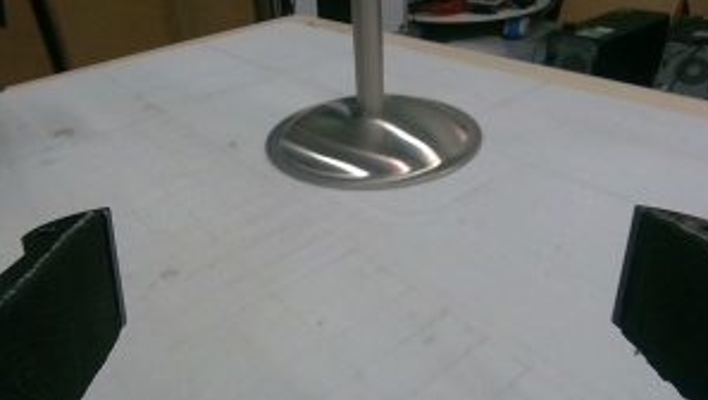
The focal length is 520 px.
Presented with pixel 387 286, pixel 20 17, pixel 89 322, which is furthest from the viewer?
pixel 20 17

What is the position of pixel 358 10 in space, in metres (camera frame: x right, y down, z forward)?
(0.002, -0.118, 0.326)

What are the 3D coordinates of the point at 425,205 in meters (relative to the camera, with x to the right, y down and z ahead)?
(0.038, 0.003, 0.289)

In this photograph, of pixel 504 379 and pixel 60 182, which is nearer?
pixel 504 379

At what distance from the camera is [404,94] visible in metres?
0.439

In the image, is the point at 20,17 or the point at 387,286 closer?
the point at 387,286

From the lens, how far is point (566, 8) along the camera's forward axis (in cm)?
253.4

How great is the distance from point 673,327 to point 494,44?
2909mm

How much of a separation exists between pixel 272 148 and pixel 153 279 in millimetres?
140

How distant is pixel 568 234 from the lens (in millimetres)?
260

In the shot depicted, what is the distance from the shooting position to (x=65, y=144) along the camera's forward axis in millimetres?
390

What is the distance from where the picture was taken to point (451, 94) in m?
0.432

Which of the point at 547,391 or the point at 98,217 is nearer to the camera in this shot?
the point at 98,217

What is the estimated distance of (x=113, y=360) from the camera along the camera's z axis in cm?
19.9

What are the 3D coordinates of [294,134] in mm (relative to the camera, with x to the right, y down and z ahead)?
(-43, -46, 367)

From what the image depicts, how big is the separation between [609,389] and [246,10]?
2.159 meters

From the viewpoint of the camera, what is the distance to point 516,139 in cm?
35.4

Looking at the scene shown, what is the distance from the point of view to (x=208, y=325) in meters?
0.216

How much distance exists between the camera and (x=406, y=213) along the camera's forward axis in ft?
0.929

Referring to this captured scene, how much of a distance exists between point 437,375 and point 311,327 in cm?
5.4

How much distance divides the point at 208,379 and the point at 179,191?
154 mm

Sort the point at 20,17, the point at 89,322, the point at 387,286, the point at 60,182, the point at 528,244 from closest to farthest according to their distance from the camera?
1. the point at 89,322
2. the point at 387,286
3. the point at 528,244
4. the point at 60,182
5. the point at 20,17

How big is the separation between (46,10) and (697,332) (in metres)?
2.087
